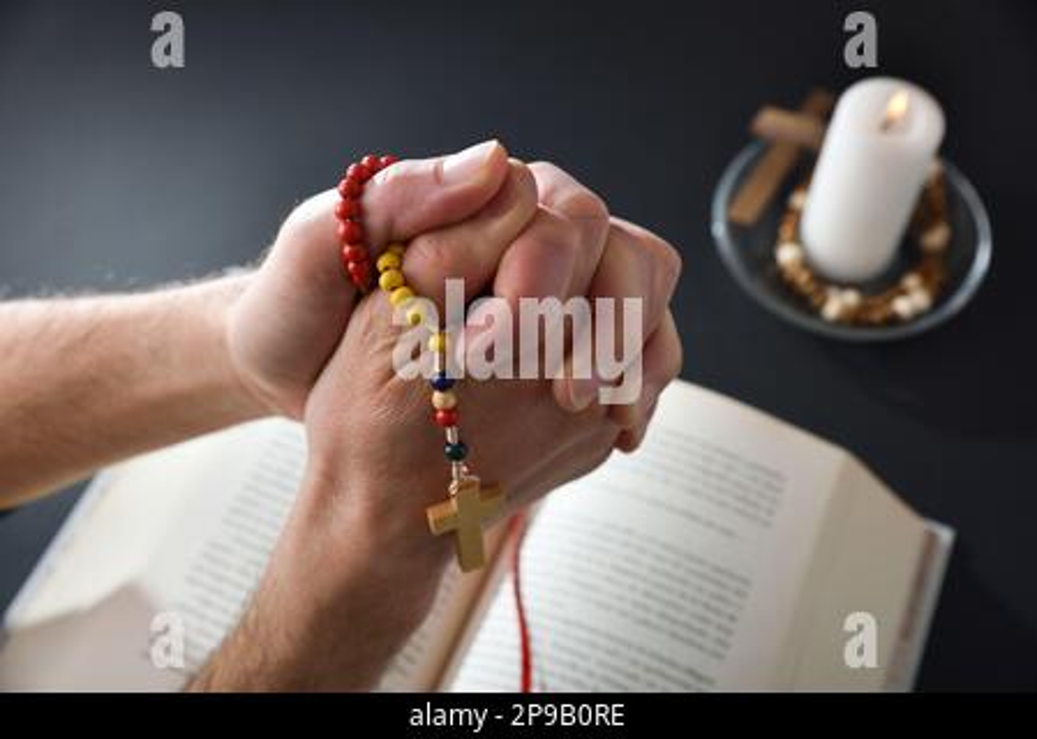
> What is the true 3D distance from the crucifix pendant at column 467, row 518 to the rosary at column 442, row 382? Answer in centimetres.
around 5.8 cm
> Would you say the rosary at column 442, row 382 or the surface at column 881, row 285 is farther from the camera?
the surface at column 881, row 285
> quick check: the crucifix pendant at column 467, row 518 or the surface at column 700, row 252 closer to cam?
the crucifix pendant at column 467, row 518
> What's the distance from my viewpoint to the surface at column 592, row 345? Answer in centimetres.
around 59.7 cm
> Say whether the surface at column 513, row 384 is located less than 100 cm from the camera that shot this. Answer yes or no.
yes
